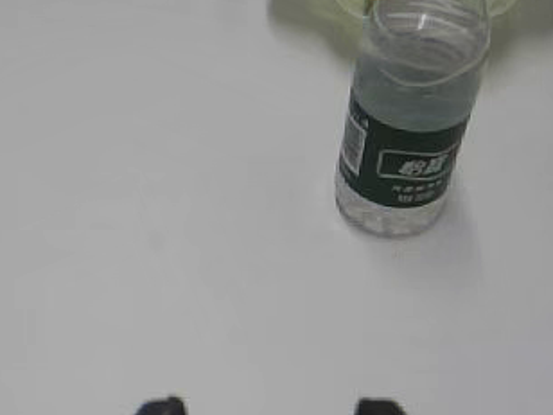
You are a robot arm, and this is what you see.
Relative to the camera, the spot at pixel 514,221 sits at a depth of 47.0 centimetres.
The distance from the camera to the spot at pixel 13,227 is 44.8 centimetres.
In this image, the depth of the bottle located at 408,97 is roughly 39.0 centimetres.
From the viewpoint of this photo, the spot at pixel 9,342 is 40.0 centimetres away.
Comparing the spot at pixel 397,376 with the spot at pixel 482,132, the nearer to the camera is the spot at pixel 397,376.
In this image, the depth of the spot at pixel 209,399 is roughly 38.6 centimetres.
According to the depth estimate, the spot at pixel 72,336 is 40.4 centimetres from the camera.
